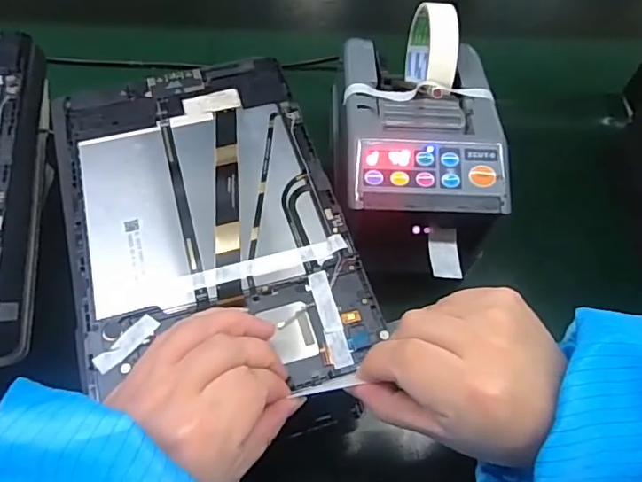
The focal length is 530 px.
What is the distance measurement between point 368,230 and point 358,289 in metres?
0.10

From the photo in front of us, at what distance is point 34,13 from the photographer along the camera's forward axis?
861 millimetres

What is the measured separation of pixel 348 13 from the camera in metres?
1.27

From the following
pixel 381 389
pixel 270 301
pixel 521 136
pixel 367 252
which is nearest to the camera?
pixel 381 389

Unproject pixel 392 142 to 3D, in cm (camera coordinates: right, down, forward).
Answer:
(4.8, -6.6, 35.5)

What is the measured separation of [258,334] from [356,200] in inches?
5.09

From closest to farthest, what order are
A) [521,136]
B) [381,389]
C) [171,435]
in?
[171,435]
[381,389]
[521,136]

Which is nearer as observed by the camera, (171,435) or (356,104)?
(171,435)

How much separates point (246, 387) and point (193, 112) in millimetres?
212

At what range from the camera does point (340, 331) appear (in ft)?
0.91

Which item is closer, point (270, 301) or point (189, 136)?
point (270, 301)

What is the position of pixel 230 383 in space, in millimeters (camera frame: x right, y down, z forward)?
(-37, 58, 214)

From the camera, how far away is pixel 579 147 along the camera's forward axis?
0.58 meters

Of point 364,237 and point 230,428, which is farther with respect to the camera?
point 364,237

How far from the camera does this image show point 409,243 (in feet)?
1.23

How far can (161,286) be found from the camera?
289 millimetres

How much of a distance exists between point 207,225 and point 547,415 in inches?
7.96

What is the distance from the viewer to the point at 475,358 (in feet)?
0.71

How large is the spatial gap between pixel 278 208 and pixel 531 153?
0.41 m

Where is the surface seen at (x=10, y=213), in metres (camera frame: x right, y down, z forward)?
(-0.192, -0.017, 0.327)

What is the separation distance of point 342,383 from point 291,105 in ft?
0.64

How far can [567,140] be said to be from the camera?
1.945ft

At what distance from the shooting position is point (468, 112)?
0.38 metres
